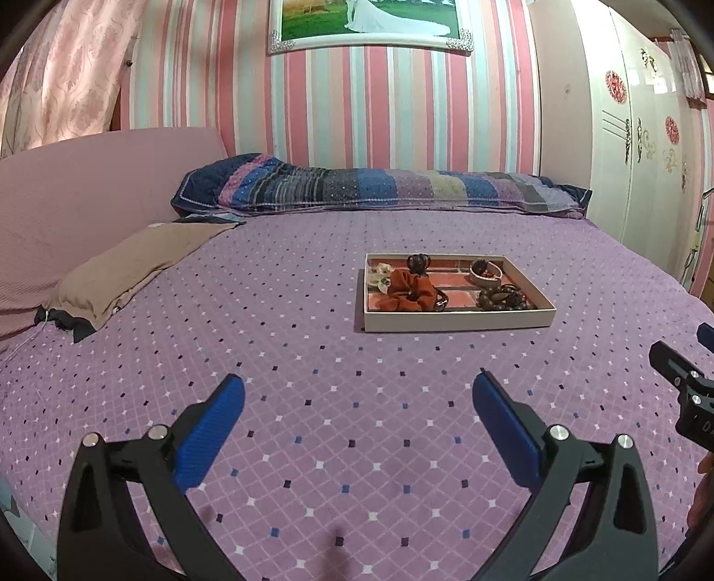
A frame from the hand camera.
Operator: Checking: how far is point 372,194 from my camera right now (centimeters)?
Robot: 117.2 centimeters
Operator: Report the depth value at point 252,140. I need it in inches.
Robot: 64.8 inches
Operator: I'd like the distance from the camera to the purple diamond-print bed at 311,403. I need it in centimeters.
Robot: 29.4 centimeters
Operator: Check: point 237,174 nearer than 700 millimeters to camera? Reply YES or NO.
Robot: NO
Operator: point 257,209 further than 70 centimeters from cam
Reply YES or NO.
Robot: YES
